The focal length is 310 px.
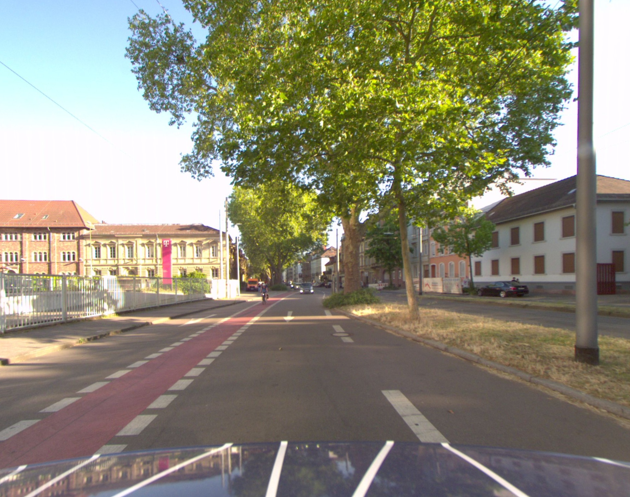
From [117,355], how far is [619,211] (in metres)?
37.7

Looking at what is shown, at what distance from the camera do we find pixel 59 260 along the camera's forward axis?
4904 cm

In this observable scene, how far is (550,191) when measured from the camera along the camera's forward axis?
36.8 m

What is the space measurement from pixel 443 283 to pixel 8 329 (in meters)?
38.5

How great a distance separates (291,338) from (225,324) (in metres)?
4.67

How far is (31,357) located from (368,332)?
29.9 feet

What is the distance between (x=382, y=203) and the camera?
375 inches

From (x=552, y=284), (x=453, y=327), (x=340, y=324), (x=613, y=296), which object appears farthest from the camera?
(x=552, y=284)

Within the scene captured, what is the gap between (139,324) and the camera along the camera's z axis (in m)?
12.4

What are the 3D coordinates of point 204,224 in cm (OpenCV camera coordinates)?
(-2116, -430, 5803)

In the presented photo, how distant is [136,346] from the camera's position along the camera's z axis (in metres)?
8.22

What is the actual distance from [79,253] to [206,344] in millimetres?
55990

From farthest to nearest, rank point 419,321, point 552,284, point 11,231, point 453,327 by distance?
point 11,231
point 552,284
point 419,321
point 453,327

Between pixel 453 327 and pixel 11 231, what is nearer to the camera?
pixel 453 327

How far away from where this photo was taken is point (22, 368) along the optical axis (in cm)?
613

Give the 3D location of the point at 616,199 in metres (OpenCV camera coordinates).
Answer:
(23.90, -3.67, 28.40)

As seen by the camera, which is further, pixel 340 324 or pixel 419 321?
pixel 340 324

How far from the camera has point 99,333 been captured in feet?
32.7

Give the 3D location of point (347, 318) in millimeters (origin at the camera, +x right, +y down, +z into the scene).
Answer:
(1335, 3075, 13553)

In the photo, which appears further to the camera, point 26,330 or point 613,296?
point 613,296

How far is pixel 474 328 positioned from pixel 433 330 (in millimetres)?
1148

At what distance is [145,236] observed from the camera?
5192 centimetres

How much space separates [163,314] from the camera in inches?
629
